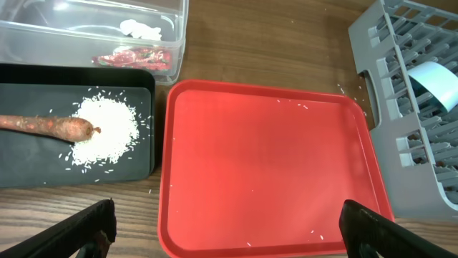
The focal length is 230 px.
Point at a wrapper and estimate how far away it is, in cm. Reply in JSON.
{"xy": [132, 57], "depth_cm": 37.1}
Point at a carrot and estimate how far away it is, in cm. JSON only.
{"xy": [50, 126], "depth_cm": 33.1}
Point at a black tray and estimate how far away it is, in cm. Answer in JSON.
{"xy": [36, 161], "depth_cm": 33.4}
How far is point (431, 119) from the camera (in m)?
0.435
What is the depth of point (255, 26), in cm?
54.4
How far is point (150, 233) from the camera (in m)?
0.334
